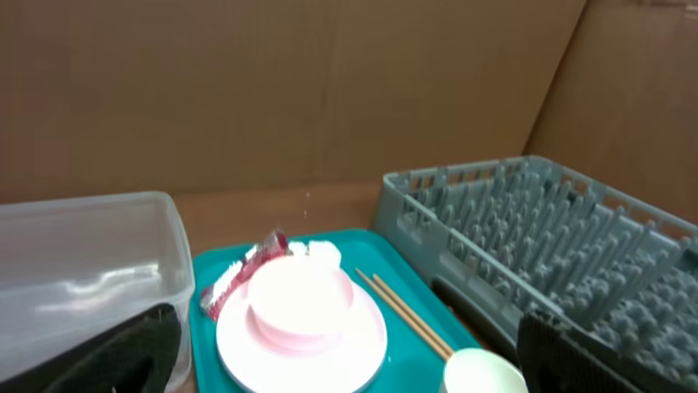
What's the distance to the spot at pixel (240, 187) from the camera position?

Around 0.676 meters.

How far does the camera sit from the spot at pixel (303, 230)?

Around 0.596 meters.

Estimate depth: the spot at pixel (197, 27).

Around 0.516 meters.

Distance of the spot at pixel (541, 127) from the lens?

Around 1.005 meters.

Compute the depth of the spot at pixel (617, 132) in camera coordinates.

Around 0.849 meters.

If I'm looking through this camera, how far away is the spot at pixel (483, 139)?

Around 0.904 meters.

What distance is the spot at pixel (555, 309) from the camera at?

Around 0.371 meters.

